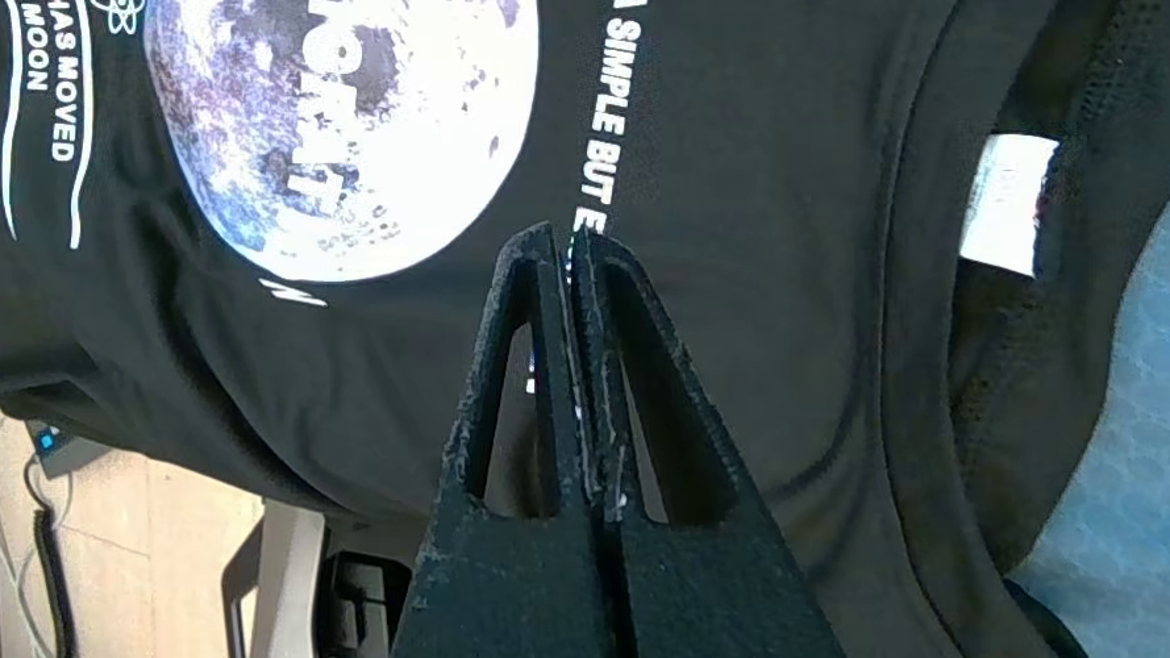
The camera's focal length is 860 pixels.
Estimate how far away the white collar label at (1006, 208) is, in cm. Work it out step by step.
Actual size ≈ 2.7 cm
Edge pixels: (996, 266), (1020, 134)
Apparent size = sqrt((1020 - 996)^2 + (266 - 134)^2) = 134 px
Distance = focal length * actual size / apparent size = 860 * 2.7 / 134 = 17.3 cm
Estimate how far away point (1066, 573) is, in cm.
19.6
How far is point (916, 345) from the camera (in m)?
0.186
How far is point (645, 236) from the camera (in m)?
0.219
